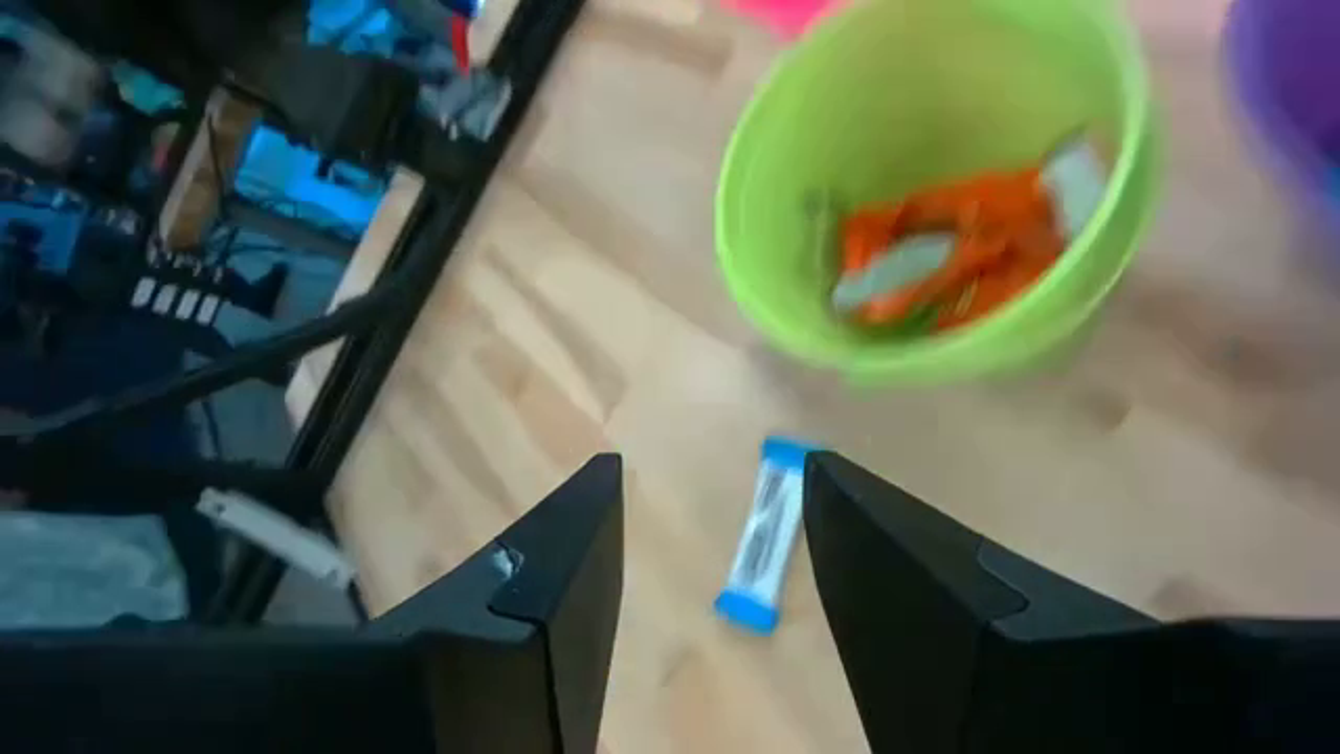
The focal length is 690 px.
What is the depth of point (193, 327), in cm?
161.6
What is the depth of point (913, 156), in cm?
32.0
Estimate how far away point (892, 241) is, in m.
0.307
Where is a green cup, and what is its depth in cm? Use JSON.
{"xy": [928, 93], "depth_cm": 28.8}
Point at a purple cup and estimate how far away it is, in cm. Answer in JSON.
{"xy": [1282, 38], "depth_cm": 19.2}
